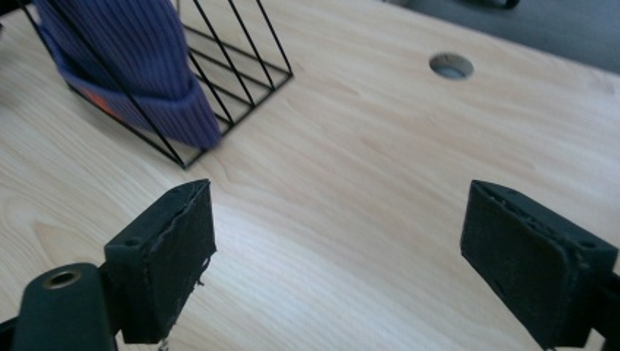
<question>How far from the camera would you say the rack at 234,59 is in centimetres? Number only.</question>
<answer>37.4</answer>
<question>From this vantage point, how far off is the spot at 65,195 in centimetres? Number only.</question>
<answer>26.8</answer>
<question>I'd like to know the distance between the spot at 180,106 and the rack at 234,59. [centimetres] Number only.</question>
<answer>14.9</answer>
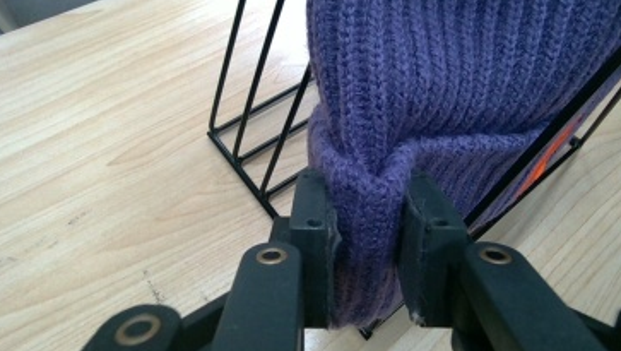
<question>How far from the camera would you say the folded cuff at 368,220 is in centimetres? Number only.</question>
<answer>8.6</answer>
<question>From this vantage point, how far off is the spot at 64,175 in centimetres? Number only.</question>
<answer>23.9</answer>
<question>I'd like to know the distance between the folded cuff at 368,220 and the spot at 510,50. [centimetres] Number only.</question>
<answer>5.1</answer>
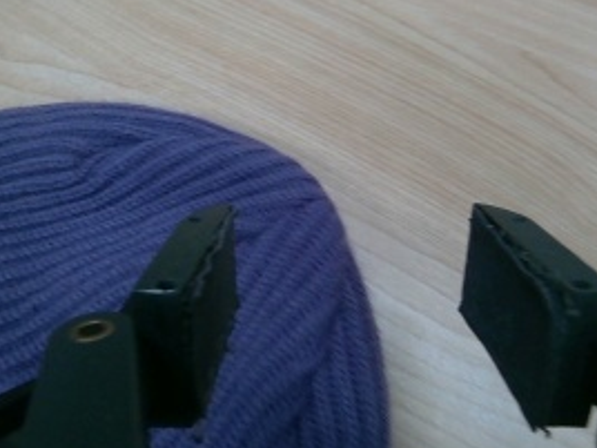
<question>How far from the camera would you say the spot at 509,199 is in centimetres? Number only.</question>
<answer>17.1</answer>
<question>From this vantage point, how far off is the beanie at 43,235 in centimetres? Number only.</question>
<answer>16.3</answer>
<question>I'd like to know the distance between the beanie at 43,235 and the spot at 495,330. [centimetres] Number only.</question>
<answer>14.4</answer>
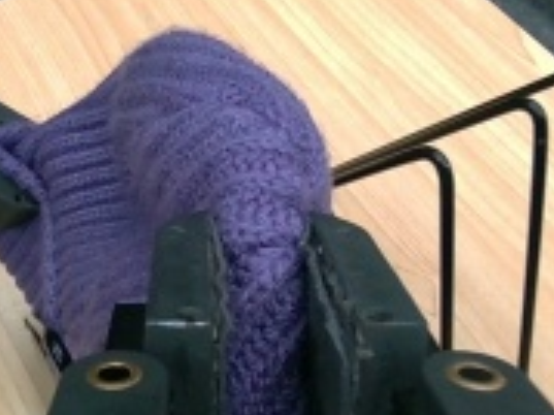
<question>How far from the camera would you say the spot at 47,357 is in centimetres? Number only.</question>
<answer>29.9</answer>
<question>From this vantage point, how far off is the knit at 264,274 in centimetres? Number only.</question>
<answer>9.5</answer>
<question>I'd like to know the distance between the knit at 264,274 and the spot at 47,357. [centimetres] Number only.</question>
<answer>23.7</answer>
